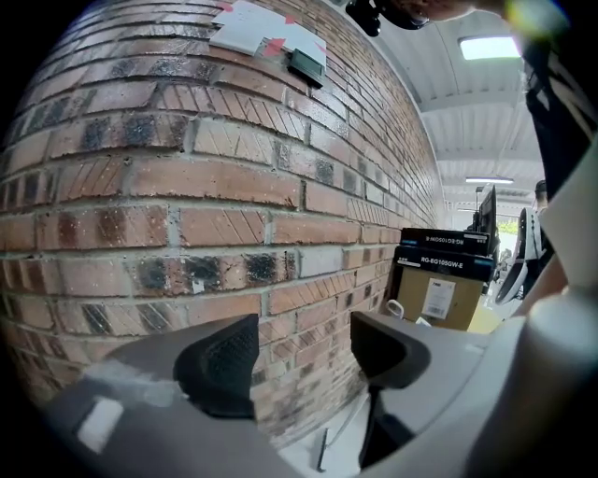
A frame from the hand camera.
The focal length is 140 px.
Prompt: In terms of distance to the camera, which is greater: the spot at (187, 276) or the spot at (404, 224)?
A: the spot at (404, 224) B: the spot at (187, 276)
Response: A

Prompt: In terms of distance to the camera, which is greater: the spot at (286, 138) or the spot at (328, 238)?
A: the spot at (328, 238) B: the spot at (286, 138)
Response: A

Prompt: In terms of distance to the camera, which is greater: the spot at (385, 218) or the spot at (313, 207)?
A: the spot at (313, 207) B: the spot at (385, 218)
Response: B

